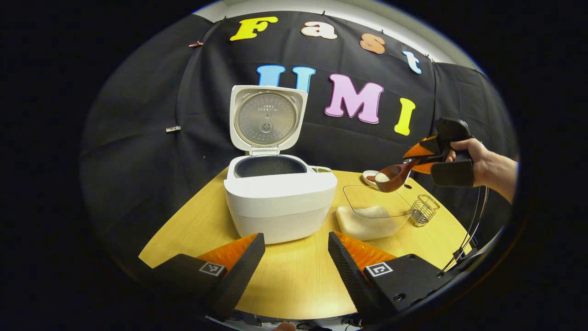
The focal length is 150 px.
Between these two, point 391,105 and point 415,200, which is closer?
point 415,200

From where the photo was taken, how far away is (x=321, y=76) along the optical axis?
66.2cm

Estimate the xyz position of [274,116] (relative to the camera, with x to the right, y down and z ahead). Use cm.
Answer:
(-6.4, -19.5, 44.3)

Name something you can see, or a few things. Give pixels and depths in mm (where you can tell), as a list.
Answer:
- rice tub (374, 216)
- spoon (392, 177)
- open rice cooker (279, 197): 243 mm

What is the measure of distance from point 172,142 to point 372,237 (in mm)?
1073

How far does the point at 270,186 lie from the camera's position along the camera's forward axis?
0.824 ft

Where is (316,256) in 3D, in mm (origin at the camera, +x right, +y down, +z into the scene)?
(53, 234, 290)

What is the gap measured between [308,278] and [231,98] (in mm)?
550

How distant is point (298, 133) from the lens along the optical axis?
0.503 metres

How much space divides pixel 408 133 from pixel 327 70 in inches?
28.44

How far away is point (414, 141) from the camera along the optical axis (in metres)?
0.801

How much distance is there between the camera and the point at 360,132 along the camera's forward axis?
0.797 m

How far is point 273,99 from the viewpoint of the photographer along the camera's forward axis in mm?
404

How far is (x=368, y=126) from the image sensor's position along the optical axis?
779mm

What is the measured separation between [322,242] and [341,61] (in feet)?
3.269

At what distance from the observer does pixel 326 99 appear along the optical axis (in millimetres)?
725

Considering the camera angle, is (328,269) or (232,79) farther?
(232,79)

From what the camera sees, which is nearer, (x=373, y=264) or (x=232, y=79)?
(x=373, y=264)
